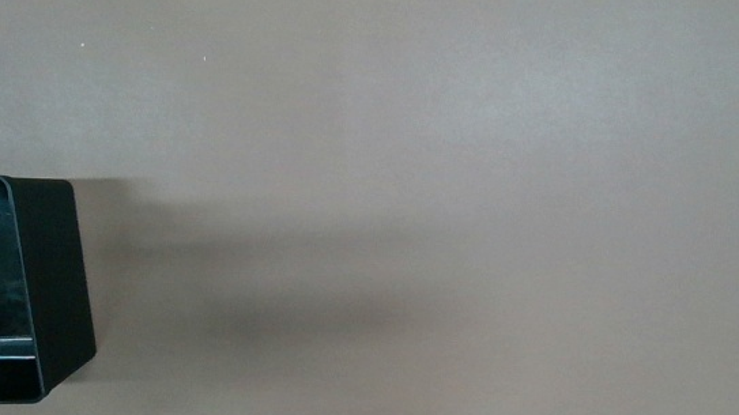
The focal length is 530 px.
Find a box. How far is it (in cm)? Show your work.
Location: (49, 289)
Endpoints: (48, 180), (48, 393)
Apparent span = 393 - 180 = 213 px
True span ≈ 22.7 cm
Depth = focal length · true span / apparent span = 530 · 22.7 / 213 = 56.5 cm
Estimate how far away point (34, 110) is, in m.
0.598
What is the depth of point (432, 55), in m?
0.580
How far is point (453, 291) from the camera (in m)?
0.629
